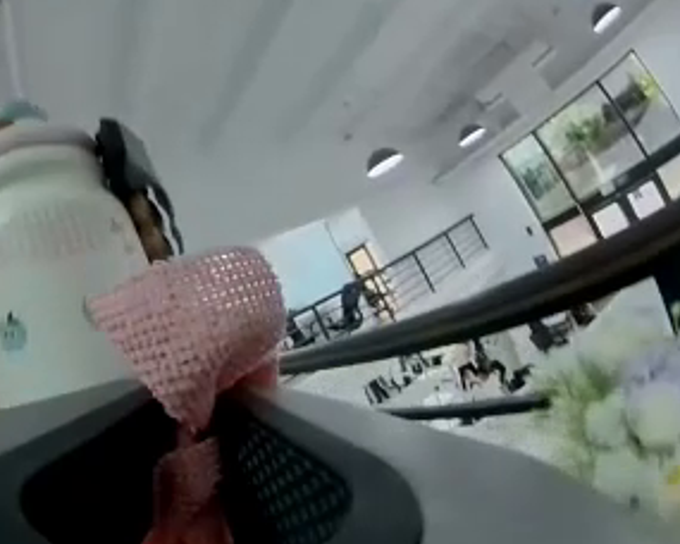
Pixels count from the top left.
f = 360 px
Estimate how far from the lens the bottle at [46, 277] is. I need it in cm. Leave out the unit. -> 9
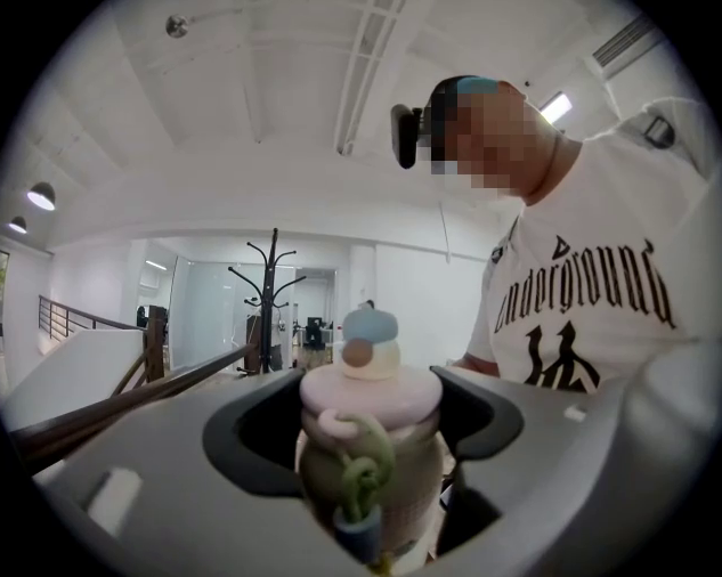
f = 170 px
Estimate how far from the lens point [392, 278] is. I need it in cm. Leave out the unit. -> 197
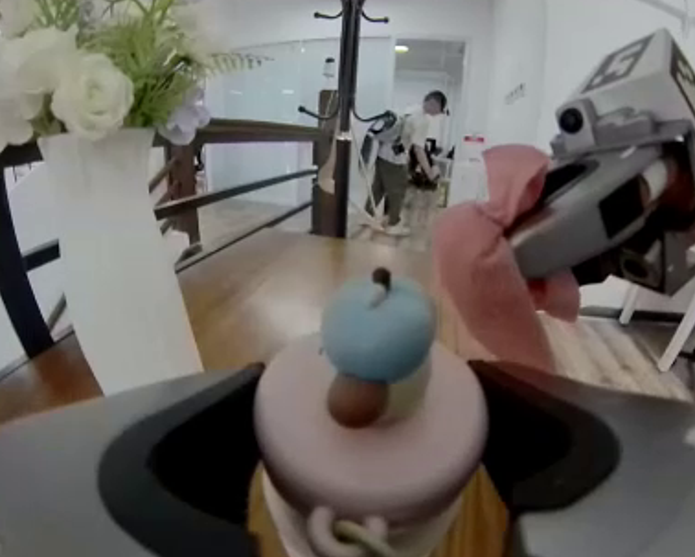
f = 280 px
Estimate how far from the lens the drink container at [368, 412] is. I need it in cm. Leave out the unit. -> 7
